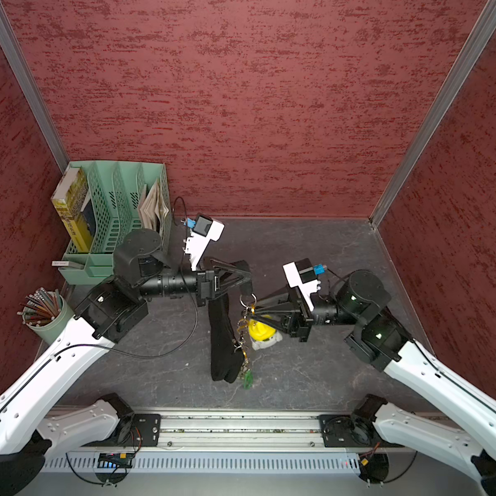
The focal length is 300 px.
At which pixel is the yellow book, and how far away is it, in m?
(67, 199), 0.922 m
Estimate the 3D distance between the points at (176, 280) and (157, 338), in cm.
49.0
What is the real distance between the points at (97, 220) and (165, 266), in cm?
66.8
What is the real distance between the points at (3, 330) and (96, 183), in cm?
53.1
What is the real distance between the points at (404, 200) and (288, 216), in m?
0.423
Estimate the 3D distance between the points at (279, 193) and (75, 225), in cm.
74.8
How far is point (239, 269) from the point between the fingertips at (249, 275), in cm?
2.3
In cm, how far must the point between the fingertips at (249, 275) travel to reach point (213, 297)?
7.7
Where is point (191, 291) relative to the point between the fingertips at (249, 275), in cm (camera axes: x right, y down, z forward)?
-10.0, 2.4, -3.7
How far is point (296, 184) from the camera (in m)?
1.143
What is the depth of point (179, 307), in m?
0.981
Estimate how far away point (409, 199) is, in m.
1.064
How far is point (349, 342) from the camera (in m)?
0.537
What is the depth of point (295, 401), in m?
0.806
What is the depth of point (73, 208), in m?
0.961
